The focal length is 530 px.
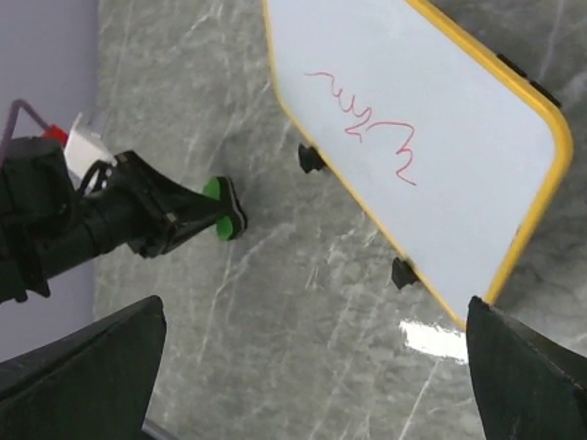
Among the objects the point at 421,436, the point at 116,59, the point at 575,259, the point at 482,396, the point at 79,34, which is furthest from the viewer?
the point at 79,34

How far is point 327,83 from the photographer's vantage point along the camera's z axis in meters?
0.402

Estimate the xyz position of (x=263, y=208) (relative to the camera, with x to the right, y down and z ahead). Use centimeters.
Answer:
(-3.1, -1.2, 58.0)

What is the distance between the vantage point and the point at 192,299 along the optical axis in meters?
0.682

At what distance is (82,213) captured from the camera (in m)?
0.493

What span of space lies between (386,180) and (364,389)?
21.0 cm

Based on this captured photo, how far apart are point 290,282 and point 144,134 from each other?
351 mm

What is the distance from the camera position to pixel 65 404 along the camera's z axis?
0.318ft

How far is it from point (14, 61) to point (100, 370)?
2.772ft

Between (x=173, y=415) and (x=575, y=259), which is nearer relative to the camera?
(x=575, y=259)

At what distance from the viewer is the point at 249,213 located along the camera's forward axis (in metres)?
0.597

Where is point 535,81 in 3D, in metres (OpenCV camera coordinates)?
(0.172, -0.099, 0.368)

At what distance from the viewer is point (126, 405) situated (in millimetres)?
124

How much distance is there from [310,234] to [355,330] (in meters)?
0.106

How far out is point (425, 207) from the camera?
0.349 metres

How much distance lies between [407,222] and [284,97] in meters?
0.193

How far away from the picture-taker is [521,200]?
25.3 cm

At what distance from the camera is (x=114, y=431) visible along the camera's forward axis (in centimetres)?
11.7

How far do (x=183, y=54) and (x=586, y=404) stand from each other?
685mm

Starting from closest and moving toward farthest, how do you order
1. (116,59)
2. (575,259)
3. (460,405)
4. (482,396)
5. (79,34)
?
1. (482,396)
2. (575,259)
3. (460,405)
4. (116,59)
5. (79,34)

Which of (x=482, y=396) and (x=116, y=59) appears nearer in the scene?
(x=482, y=396)

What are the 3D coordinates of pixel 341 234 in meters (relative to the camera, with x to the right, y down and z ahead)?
(0.046, 0.014, 0.499)

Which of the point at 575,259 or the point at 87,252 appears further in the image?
the point at 87,252
